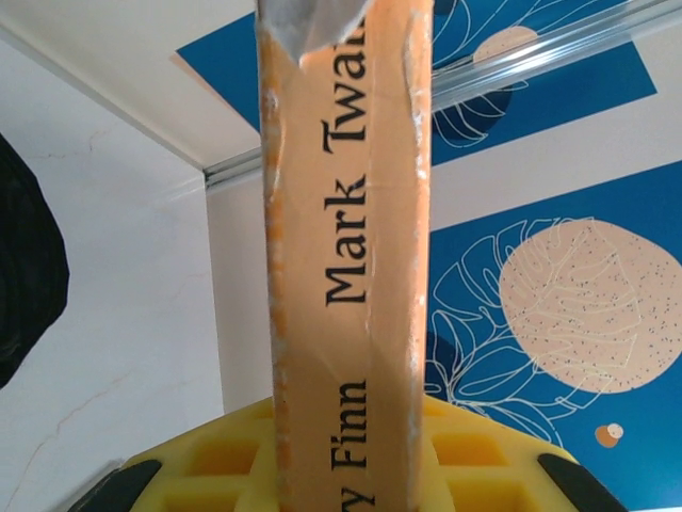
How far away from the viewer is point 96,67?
56.6 centimetres

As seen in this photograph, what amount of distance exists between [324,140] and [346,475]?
0.147 feet

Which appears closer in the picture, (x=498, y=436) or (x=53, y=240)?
(x=498, y=436)

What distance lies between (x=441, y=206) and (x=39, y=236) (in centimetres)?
54.3

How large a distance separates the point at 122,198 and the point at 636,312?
0.72 metres

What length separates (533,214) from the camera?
0.64 m

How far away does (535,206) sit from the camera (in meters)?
0.64

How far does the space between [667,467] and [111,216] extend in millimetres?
767

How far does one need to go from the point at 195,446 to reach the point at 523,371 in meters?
0.60

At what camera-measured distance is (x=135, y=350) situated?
1.720ft

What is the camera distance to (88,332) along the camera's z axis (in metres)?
0.47

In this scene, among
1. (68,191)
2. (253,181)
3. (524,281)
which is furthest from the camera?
(253,181)

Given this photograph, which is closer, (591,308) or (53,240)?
(53,240)

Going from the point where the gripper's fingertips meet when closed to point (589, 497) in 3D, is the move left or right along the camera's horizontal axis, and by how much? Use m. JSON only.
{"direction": "right", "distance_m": 0.031}

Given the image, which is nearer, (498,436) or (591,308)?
(498,436)

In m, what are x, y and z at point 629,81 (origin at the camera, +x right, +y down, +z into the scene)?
(0.438, -0.264, 0.632)

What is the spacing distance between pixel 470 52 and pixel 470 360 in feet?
1.58

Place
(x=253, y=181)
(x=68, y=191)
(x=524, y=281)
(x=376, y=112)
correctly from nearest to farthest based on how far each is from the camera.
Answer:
(x=376, y=112), (x=68, y=191), (x=524, y=281), (x=253, y=181)

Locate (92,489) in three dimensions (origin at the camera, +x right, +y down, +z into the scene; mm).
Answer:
(-247, 231, 411)

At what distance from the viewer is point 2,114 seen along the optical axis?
44.3 cm

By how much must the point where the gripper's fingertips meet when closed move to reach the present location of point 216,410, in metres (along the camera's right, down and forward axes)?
(-0.193, 0.203, 0.547)

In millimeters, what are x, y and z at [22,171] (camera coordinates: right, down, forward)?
(-266, -70, 346)

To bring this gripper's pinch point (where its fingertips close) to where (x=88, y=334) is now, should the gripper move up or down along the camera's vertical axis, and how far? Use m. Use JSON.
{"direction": "down", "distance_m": 0.054}

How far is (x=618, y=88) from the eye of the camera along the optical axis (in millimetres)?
635

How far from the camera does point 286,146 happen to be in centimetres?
5.4

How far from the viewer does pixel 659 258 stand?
56.6 centimetres

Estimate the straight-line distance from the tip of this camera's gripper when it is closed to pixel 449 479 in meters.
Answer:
0.04
